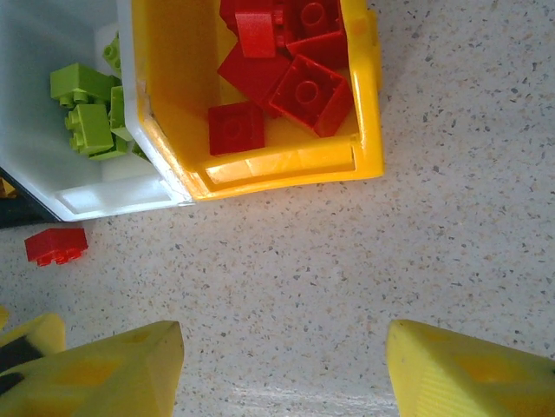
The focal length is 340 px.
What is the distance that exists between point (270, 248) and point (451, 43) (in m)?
0.170

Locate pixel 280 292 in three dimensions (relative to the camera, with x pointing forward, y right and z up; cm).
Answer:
(23.2, 0.1, -5.5)

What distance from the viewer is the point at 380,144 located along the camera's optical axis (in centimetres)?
17.0

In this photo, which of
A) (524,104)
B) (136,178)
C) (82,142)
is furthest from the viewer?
(82,142)

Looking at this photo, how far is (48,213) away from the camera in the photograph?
0.258 m

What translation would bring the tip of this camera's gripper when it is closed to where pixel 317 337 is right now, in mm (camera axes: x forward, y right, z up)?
(129, 24, -48)

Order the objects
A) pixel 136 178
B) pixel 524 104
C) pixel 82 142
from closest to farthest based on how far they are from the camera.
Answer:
1. pixel 524 104
2. pixel 136 178
3. pixel 82 142

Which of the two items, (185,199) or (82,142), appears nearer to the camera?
(185,199)

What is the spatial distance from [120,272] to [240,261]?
11.2 centimetres

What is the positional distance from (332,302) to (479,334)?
8.5 centimetres

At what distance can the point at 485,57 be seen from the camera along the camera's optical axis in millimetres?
195

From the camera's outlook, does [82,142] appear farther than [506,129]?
Yes

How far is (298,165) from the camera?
0.192m

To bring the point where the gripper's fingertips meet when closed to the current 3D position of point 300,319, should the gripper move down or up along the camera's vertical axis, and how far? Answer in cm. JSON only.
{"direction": "down", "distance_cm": 3.7}

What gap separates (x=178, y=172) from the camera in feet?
0.664

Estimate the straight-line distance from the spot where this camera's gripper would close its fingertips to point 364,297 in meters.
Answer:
0.132

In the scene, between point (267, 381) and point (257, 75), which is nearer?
point (257, 75)

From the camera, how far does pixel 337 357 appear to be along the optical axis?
0.217m

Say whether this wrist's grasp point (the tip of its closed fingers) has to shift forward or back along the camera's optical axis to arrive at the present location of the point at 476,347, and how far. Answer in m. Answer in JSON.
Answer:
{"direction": "back", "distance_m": 0.021}

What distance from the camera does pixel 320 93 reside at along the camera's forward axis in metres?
0.184

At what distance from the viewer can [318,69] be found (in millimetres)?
183

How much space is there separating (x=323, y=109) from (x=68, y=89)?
7.31 inches

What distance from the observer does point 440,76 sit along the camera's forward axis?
0.203 meters

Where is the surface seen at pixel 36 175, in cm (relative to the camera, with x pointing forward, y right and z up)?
(23.5, -16.9, 2.5)

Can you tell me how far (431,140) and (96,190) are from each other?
223 millimetres

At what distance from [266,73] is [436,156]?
4.46 inches

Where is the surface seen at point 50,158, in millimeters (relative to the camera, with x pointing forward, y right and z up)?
(246, -167, 39)
